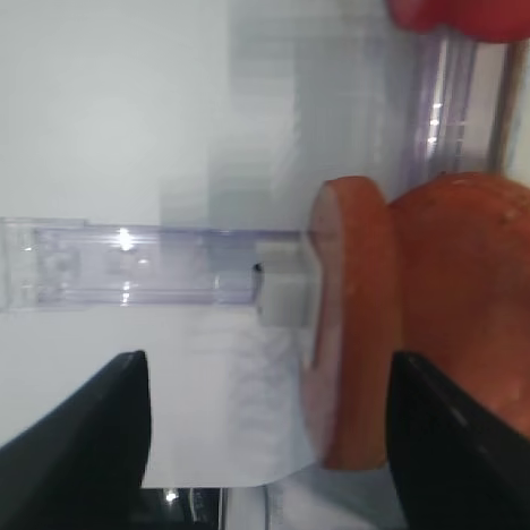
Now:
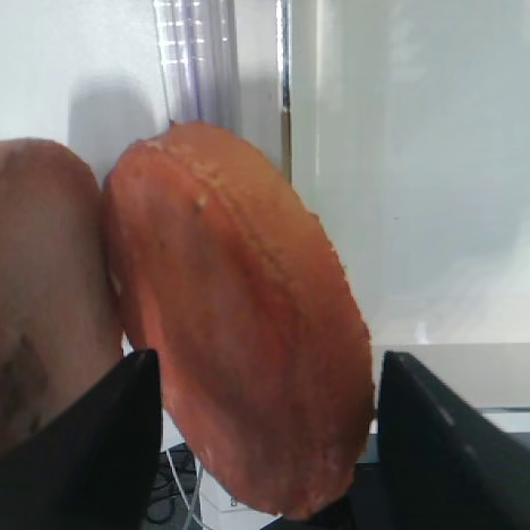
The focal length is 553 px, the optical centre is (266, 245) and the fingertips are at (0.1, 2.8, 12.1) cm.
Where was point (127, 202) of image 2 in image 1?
[412, 225]
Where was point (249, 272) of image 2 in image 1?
out of view
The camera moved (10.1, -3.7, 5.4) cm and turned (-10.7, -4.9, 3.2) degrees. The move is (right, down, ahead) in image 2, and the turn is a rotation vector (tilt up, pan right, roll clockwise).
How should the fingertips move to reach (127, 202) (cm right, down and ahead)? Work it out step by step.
Match in image 1: (412, 225)
Lens distortion: small
Corrected for the turn = (412, 225) rotated by (10.7, 4.9, -3.2) degrees = (464, 108)
Shift in x = 464 - 127 = 337 px
Pixels from centre = 464 - 266 = 198 px
Depth = (focal length · move right - pixels from centre · move ahead) / shift = (553 · 10.1 - 198 · 5.4) / 337 = (5585.3 - 1069.2) / 337 = 4516.1 / 337 = 13.4 cm
Right of the camera = (x - centre x) · depth / focal length = (127 - 266) · 13.4 / 553 = -3.4 cm
Down from the camera = (y - centre y) · depth / focal length = (202 - 245) · 13.4 / 553 = -1.0 cm
From the fingertips = (right, down, depth) - fingertips = (-3.4, -1.0, 13.4) - (0.1, 2.8, 12.1) = (-3.5, -3.8, 1.3) cm
Between the fingers? no
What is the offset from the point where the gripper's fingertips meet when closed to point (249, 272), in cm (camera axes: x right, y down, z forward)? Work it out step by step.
Match in image 1: out of view, so can't triangulate
Depth by eye ≈ 10.2 cm
Right of the camera = (x - centre x) · depth / focal length = (249 - 266) · 10.2 / 553 = -0.3 cm
Down from the camera = (y - centre y) · depth / focal length = (272 - 245) · 10.2 / 553 = 0.5 cm
From the fingertips = (right, down, depth) - fingertips = (-0.3, 0.5, 10.2) - (0.1, 2.8, 12.1) = (-0.4, -2.3, -1.9) cm
Between the fingers? no
